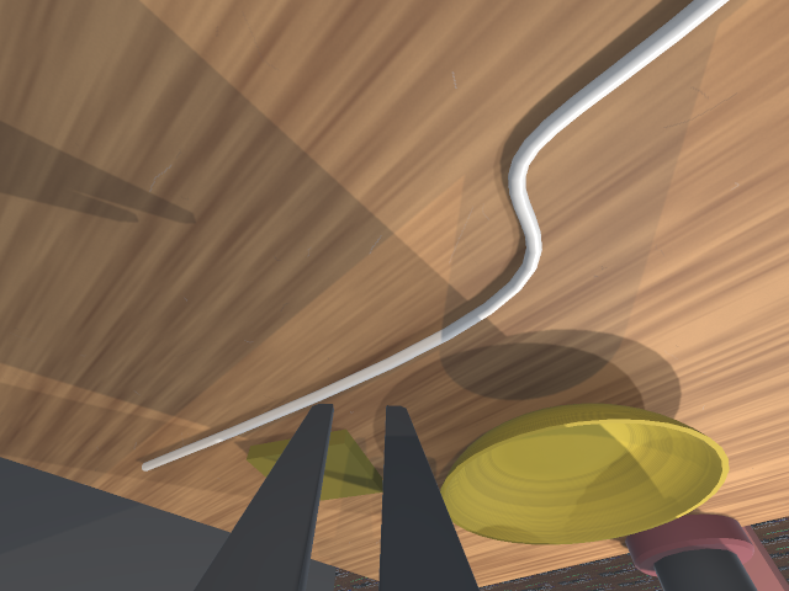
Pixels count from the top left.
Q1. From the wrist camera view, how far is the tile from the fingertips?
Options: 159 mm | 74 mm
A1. 159 mm

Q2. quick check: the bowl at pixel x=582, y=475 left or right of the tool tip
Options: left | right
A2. right

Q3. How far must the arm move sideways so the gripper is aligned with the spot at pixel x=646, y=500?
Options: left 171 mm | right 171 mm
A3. right 171 mm

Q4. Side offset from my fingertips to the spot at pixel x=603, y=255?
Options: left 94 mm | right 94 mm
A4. right 94 mm

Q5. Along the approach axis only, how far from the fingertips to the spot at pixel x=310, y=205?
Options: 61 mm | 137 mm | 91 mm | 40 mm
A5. 61 mm

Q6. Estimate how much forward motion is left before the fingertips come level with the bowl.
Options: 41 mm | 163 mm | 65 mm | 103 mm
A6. 65 mm

